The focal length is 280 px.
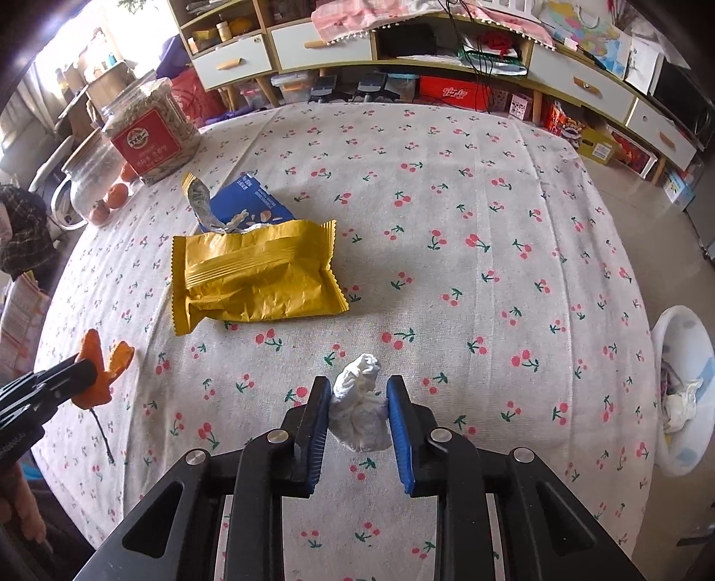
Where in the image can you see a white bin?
(684, 389)

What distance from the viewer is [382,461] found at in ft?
0.426

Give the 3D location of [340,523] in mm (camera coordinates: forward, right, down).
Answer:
(117, -10, 113)

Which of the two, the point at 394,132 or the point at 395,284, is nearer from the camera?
the point at 395,284

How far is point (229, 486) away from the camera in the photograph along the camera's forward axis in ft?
0.201

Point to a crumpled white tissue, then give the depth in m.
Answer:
(360, 411), 0.108 m

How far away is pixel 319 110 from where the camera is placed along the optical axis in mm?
268

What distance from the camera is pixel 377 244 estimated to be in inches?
7.17

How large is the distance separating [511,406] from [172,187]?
0.385 metres

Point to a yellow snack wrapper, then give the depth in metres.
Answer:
(255, 277), 0.152 metres

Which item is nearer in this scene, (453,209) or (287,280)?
(287,280)

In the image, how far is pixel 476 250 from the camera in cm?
17.2

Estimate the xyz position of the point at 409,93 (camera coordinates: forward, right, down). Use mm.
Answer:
(792, 192, -848)

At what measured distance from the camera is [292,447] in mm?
72

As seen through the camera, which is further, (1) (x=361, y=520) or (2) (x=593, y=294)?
(2) (x=593, y=294)

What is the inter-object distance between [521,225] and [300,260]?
0.535ft

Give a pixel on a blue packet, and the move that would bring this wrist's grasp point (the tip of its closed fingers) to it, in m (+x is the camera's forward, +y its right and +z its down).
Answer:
[248, 206], offset (0.050, -0.083, -0.116)

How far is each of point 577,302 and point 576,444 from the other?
96mm

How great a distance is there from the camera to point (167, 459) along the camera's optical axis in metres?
0.136

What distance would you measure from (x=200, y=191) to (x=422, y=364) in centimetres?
17.0

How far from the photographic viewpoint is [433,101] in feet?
2.635
